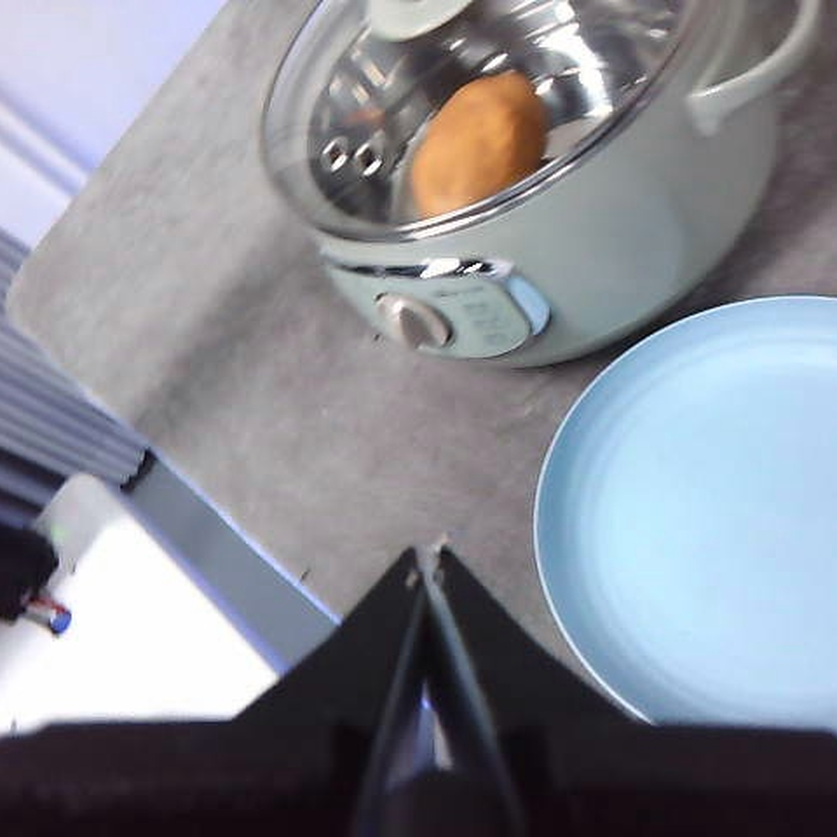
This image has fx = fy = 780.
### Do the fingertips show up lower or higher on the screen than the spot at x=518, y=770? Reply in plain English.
In the image, the fingertips appear higher than the spot at x=518, y=770.

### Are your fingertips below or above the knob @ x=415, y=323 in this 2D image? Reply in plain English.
In the 2D image, the fingertips are below the knob @ x=415, y=323.

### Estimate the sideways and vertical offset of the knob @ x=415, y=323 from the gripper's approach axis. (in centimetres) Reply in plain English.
Aligning the claw with the knob @ x=415, y=323 in the gripper frame takes 0.5 centimetres to the left and 2.3 centimetres down.

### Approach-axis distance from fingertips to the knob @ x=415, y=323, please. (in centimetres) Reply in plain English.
Moving straight along its axis, the tool tip reaches the level of the knob @ x=415, y=323 after 25.4 centimetres.

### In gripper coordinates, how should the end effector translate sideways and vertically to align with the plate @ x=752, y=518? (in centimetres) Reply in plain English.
To line the gripper up with the plate @ x=752, y=518 in its own frame, it should move 14.3 centimetres to the right and 9.4 centimetres down.

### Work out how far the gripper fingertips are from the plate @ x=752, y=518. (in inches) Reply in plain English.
Distance from the claw tips to the plate @ x=752, y=518 is estimated at 10.0 inches.

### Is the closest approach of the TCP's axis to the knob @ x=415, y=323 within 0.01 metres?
no

